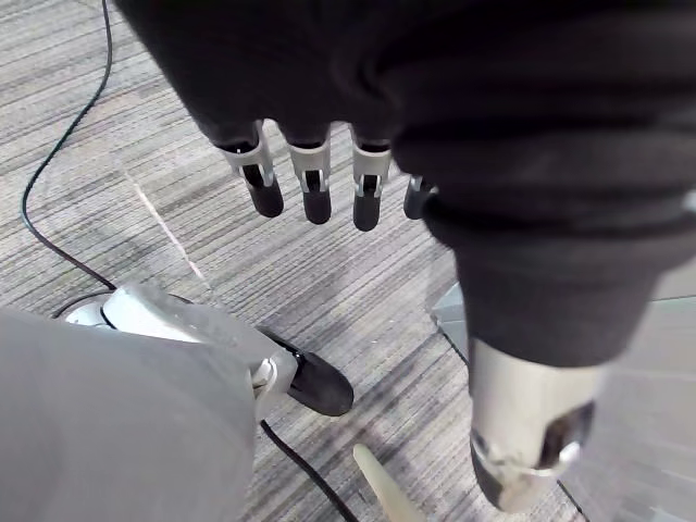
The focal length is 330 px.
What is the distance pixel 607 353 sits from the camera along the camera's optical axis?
52 millimetres

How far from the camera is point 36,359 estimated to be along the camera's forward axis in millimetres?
118

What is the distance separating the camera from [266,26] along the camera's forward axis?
0.048m

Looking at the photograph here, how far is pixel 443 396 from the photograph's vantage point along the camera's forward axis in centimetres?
55.6

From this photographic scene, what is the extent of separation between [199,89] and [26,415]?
0.119 meters

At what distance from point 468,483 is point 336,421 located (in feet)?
0.799

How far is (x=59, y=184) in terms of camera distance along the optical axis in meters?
0.492

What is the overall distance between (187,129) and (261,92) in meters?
0.592

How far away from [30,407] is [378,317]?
18.63 inches

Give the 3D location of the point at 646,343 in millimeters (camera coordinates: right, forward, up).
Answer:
(223, 250, -55)

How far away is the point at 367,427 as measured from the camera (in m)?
0.516

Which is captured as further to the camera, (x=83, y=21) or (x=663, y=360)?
(x=83, y=21)

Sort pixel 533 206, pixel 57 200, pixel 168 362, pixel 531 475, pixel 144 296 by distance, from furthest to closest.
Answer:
pixel 57 200 → pixel 144 296 → pixel 168 362 → pixel 531 475 → pixel 533 206

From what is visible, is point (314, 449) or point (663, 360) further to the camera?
point (314, 449)

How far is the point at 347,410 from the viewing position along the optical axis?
0.499 metres

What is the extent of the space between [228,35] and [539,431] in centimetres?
9.8

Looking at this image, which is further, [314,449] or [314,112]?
[314,449]

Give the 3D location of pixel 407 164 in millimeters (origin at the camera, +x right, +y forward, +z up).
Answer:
(9, 56, 18)

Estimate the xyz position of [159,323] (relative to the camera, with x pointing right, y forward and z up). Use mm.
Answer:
(-130, 218, -35)

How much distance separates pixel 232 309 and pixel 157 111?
1.169 ft

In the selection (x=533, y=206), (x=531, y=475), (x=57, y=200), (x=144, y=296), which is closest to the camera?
(x=533, y=206)

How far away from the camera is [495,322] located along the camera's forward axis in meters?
0.062

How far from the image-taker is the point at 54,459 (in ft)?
0.352
